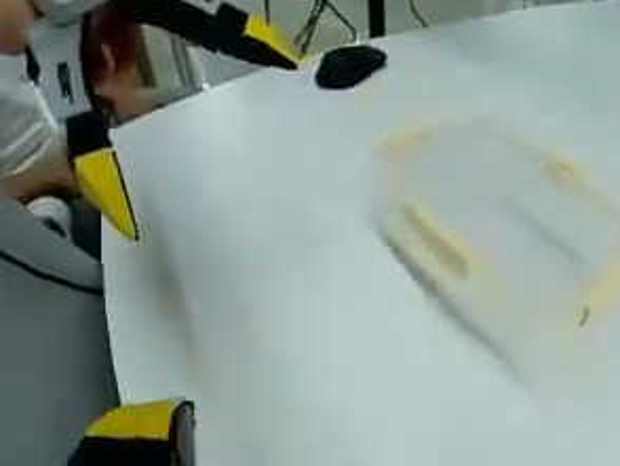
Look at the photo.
**Question:** distance from camera to point column 104, row 254, in mm?
**Answer:** Approx. 393 mm

**Question:** distance from camera to point column 346, row 359, in mm?
**Answer:** Approx. 279 mm

**Question:** distance from camera to point column 224, row 340, in mm?
**Answer:** Approx. 306 mm

**Question:** distance from camera to point column 424, row 378, in mm?
**Answer:** Approx. 257 mm

**Question:** distance from camera to point column 325, row 258, in mm?
**Answer:** Approx. 340 mm

**Question:** distance from camera to point column 152, row 239, in mm?
**Answer:** Approx. 394 mm

**Question:** Point column 424, row 378 and point column 104, row 254: distance, in mm?
**Answer:** Approx. 305 mm

